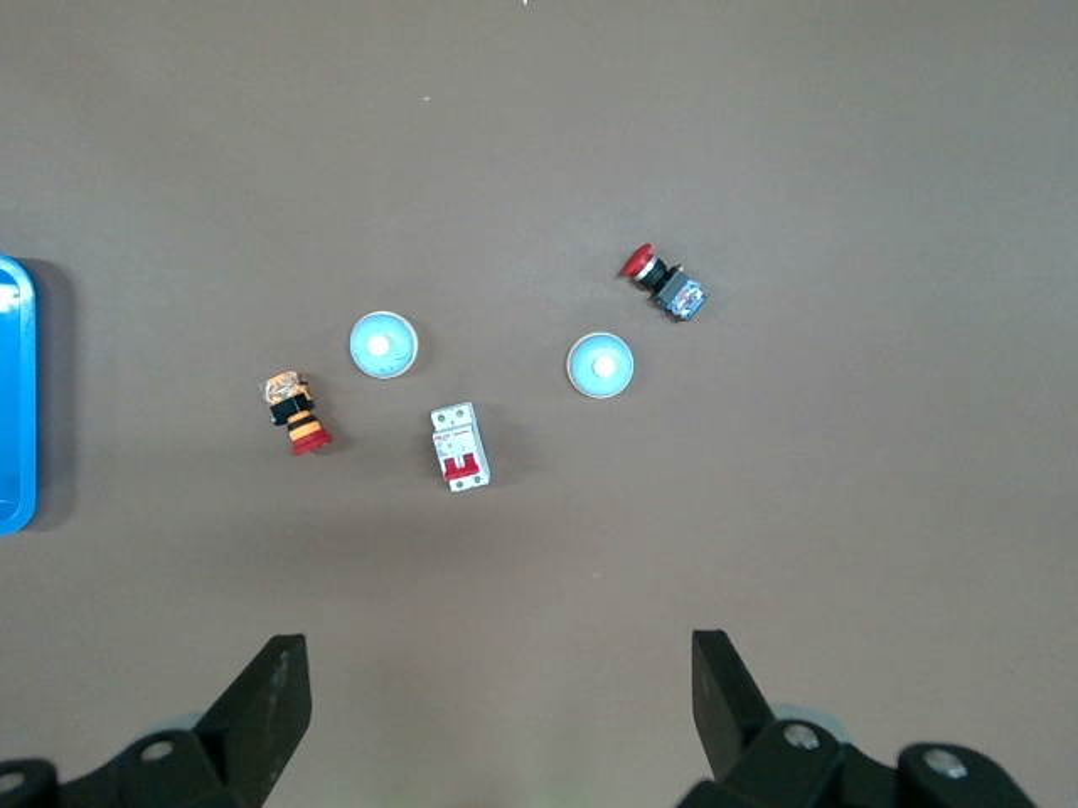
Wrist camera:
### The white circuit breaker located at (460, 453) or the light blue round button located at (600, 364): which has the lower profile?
The light blue round button

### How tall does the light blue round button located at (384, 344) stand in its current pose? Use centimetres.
Roughly 4.0 cm

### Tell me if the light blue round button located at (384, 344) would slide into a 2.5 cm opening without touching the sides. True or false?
False

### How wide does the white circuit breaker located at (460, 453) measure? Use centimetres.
Roughly 4.1 cm

